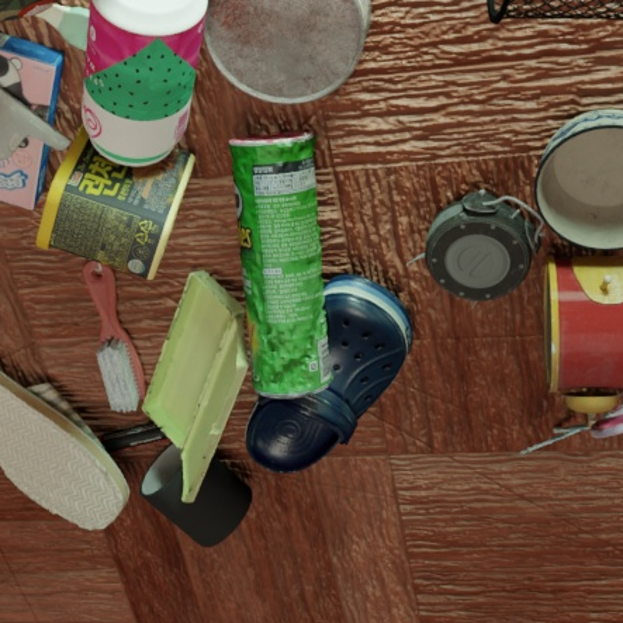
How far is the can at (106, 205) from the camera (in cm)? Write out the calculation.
Opposite edges: (180, 148), (142, 278)
Physical size across the line of sight ≈ 11.5 cm
Apparent size = √((180 - 142)² + (278 - 148)²) = 135 px
Focal length ≈ 1290 px
Depth = focal length · physical size / apparent size = 1290 · 11.5 / 135 = 109.9 cm
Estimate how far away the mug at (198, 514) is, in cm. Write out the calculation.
Opposite edges: (157, 457), (239, 525)
Physical size across the line of sight ≈ 11.0 cm
Apparent size = √((239 - 157)² + (525 - 457)²) = 107 px
Depth = focal length · physical size / apparent size = 1290 · 11.0 / 107 = 132.6 cm
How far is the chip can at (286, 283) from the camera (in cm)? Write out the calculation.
Opposite edges: (270, 137), (290, 399)
Physical size across the line of sight ≈ 22.4 cm
Apparent size = √((290 - 270)² + (399 - 137)²) = 263 px
Depth = focal length · physical size / apparent size = 1290 · 22.4 / 263 = 109.9 cm
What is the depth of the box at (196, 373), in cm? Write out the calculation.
Opposite edges: (204, 271), (186, 502)
Physical size across the line of sight ≈ 21.8 cm
Apparent size = √((204 - 186)² + (502 - 271)²) = 232 px
Depth = focal length · physical size / apparent size = 1290 · 21.8 / 232 = 121.2 cm
